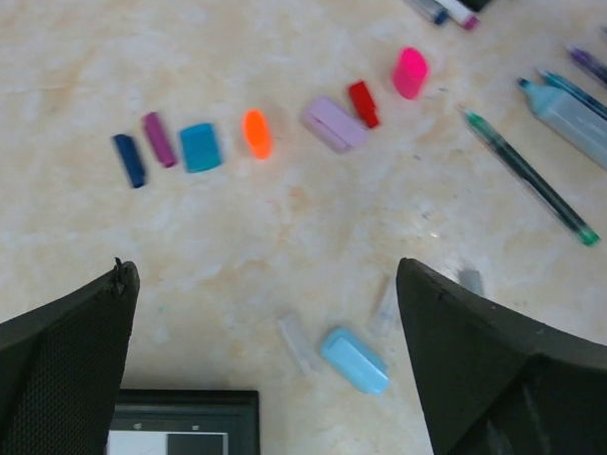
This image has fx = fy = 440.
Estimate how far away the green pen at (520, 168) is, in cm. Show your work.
Actual size ≈ 12.2 cm
Edge pixels: (463, 109), (594, 244)
Size in the image = sqrt((594 - 463)^2 + (244 - 109)^2) = 188 px
Distance = focal length * actual size / size in the image = 440 * 12.2 / 188 = 28.6 cm
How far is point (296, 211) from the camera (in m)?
0.308
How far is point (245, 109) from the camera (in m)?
0.323
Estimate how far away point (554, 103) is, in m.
0.288
